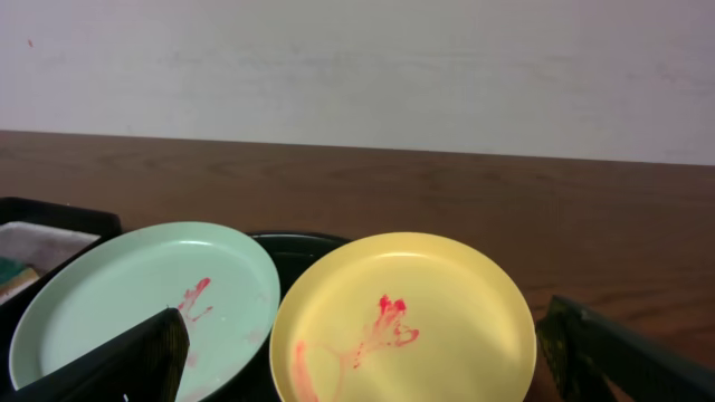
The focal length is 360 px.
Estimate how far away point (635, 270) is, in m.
0.345
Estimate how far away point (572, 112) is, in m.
0.552
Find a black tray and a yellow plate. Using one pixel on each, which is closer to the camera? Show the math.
Black tray: at (20, 210), depth ≈ 41.2 cm
Yellow plate: at (403, 327), depth ≈ 27.9 cm
Compare the depths: 27.9 < 41.2
Answer: yellow plate
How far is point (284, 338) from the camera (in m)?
0.270
